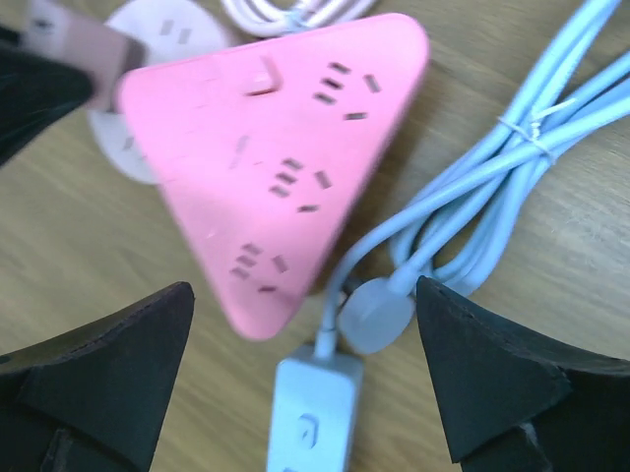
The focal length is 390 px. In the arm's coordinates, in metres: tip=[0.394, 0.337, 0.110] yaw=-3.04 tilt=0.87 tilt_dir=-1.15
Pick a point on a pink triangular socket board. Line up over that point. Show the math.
Pink triangular socket board: pixel (263, 138)
Spot straight below the gripper: (342, 270)
Gap right in the picture ~ -0.021 m
Gap up in the picture ~ 0.060 m
Picture right, in the arm's axes = (cos(yaw), sin(yaw)) = (cos(-3.04), sin(-3.04)) = (-0.995, -0.101)
Picture up, in the arm's axes = (-sin(yaw), cos(yaw)) = (0.101, -0.995)
Move = gap right * picture right + gap up * picture up = -0.021 * (-0.995, -0.101) + 0.060 * (0.101, -0.995) = (0.027, -0.058) m
New position = tip + move = (0.394, 0.337) + (0.027, -0.058) = (0.421, 0.279) m
Length of the move = sqrt(0.027**2 + (-0.058)**2) = 0.064 m
Lined up to begin with (within 0.02 m)? 0.064 >= 0.02, so no
